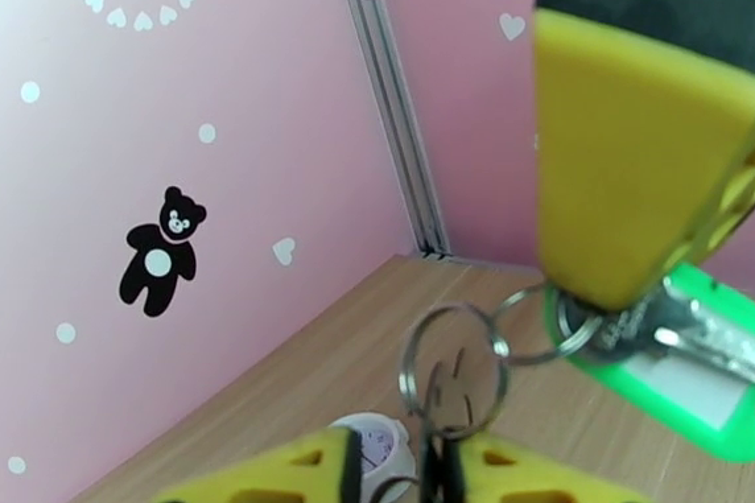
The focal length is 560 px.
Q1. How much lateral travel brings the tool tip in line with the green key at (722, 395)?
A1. right by 45 mm

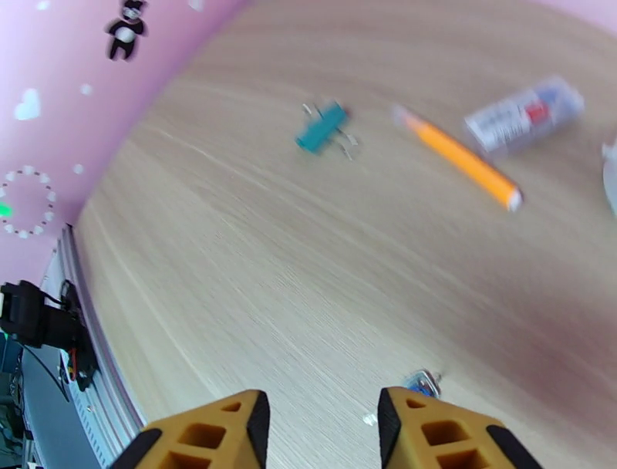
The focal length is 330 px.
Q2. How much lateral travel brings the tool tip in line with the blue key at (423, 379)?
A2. right by 64 mm

